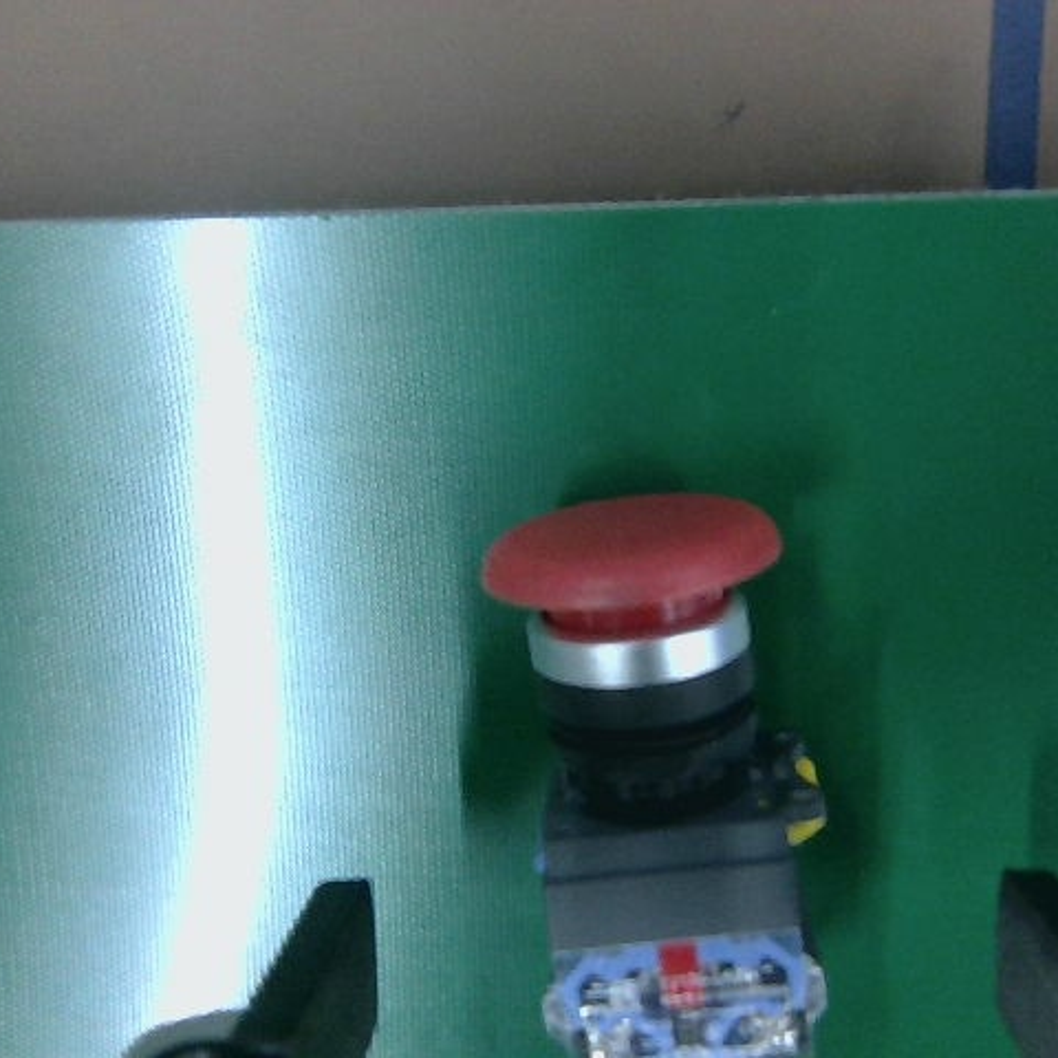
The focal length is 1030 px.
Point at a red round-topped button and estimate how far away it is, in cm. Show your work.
Location: (635, 563)
Edge pixels: (486, 564), (770, 564)
Size in pixels = 770 - 486 = 284 px
True size ~ 3.8 cm
Distance from the camera = focal length * true size / size in pixels = 1030 * 3.8 / 284 = 13.8 cm
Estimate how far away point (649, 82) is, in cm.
20.8
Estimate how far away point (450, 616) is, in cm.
15.8
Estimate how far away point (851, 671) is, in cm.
15.5
